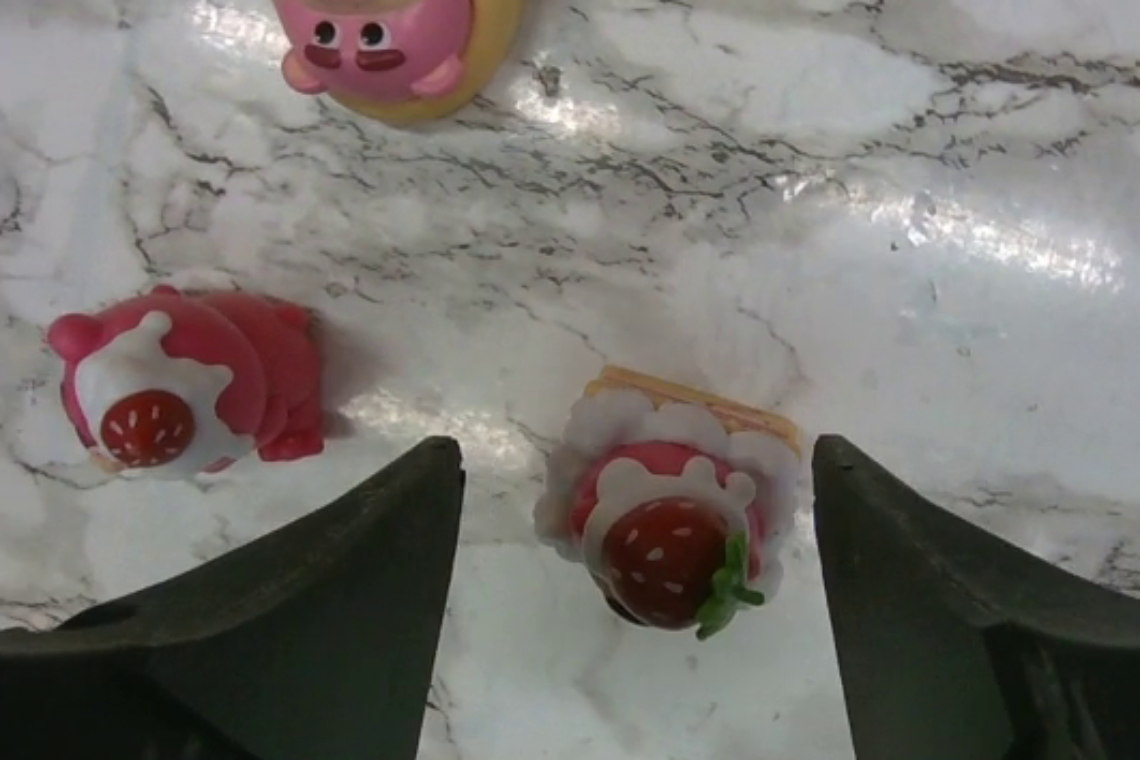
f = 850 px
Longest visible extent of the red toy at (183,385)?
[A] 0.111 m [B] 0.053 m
B

